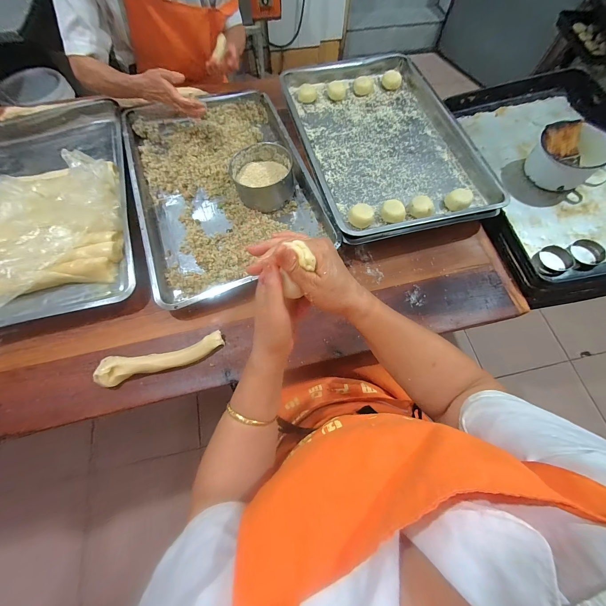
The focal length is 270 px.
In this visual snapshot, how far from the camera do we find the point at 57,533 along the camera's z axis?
114.9 cm

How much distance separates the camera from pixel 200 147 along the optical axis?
695 mm

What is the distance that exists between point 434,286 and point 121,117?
872 mm

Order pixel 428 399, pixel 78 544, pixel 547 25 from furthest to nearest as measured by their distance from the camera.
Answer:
1. pixel 547 25
2. pixel 78 544
3. pixel 428 399

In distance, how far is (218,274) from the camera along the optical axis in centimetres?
55.2

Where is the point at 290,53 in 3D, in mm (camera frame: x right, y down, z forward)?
(-83, -1698, 1824)

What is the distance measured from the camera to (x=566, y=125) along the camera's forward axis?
2.056 ft

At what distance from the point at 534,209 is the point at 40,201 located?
44.18 inches

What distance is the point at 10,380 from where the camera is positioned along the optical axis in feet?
1.648

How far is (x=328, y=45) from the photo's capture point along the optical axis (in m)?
1.825

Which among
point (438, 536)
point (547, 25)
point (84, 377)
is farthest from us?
point (547, 25)

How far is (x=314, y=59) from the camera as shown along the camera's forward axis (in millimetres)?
1873

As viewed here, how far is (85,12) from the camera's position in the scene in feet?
2.075

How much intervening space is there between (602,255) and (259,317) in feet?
2.478

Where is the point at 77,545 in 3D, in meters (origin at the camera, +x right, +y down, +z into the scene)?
(-0.982, 1.056, 1.168)

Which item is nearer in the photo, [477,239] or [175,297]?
[175,297]

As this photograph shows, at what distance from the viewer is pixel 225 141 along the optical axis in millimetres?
704

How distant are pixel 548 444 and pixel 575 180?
2.452ft

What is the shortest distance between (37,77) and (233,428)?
6.396 feet

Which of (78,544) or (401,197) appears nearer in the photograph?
(401,197)

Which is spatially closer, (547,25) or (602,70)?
(602,70)

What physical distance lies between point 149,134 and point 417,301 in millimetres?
806

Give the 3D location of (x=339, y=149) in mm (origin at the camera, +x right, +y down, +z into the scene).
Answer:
(94, -394, 690)
